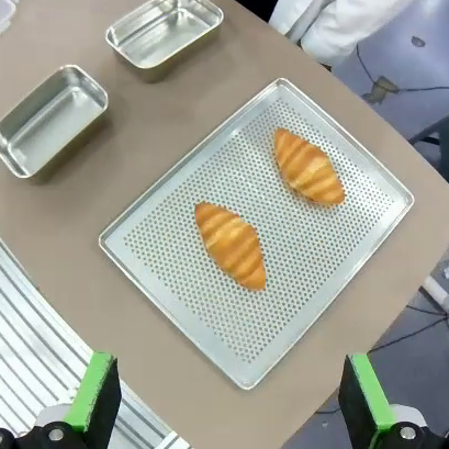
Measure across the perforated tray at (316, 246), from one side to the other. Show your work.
Actual size ≈ 31.0 cm
Edges: (188, 154), (333, 299)
Apparent size = sqrt((333 - 188)^2 + (299 - 154)^2) = 205 px
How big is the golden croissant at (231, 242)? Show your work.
Actual size ≈ 12.2 cm
Edges: (217, 205), (249, 288)
Apparent size = sqrt((249 - 217)^2 + (288 - 205)^2) = 89 px
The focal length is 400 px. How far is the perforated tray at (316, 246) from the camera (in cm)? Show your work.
Distance = focal length * actual size / apparent size = 400 * 31.0 / 205 = 60.5 cm
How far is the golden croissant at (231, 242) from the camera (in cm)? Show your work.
Distance = focal length * actual size / apparent size = 400 * 12.2 / 89 = 54.8 cm
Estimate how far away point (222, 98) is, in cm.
62.4
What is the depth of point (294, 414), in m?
0.54
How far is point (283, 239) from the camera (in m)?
0.58
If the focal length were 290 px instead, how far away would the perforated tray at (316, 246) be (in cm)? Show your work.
Distance = focal length * actual size / apparent size = 290 * 31.0 / 205 = 43.9 cm
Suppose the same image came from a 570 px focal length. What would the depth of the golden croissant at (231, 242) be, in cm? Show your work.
Distance = focal length * actual size / apparent size = 570 * 12.2 / 89 = 78.1 cm
